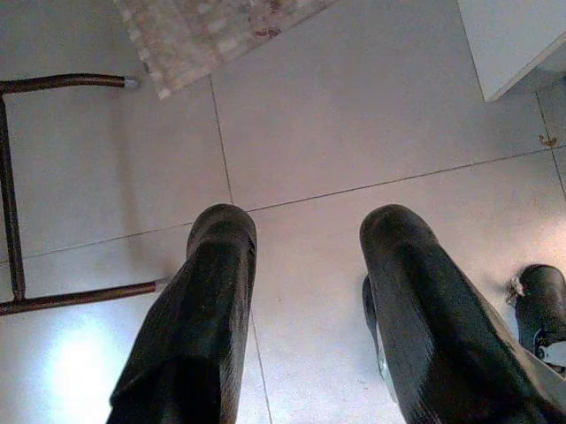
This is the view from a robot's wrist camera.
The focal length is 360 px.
Q1. the camera and the spot at [217, 34] less than 170 cm apart? Return a boolean.
A1. true

Q2. How far away from the viewer does the spot at [326, 123] sit in centimeters? Roughly is fine. Tell me briefly.
A2. Somewhere near 67 cm.

Q3. What's the depth to the spot at [547, 17] in centimeters? Roughly is fine. Tell me briefly.
A3. Somewhere near 44 cm.

Q4. What depth would a depth sensor at the camera report for the spot at [6, 204] in centimeters? Roughly is fine. Tell me briefly.
A4. Estimated at 60 cm.

Q5. In this picture, how far from the camera is the spot at [353, 316] in centimeters? Roughly is fine. Tell me briefly.
A5. 64 cm from the camera.

Q6. What distance is the spot at [523, 340] from the camera at in centimeters? Roughly is fine. Tell me briefly.
A6. The camera is 57 cm from the spot at [523, 340].

